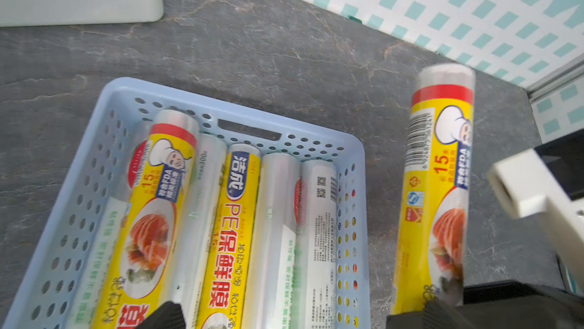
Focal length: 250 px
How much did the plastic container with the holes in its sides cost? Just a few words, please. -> Can't tell from the photo.
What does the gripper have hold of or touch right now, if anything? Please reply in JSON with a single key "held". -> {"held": "a yellow and red roll with a chef cartoon on it"}
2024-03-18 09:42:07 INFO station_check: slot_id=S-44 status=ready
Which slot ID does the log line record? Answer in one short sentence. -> The slot ID is S-44.
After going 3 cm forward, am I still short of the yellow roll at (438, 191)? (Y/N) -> Y.
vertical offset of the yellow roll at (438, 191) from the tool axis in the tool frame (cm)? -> 0.9 cm up in the wrist view.
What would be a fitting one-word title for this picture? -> Rolls
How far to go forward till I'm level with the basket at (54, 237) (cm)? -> It's 7.4 cm.
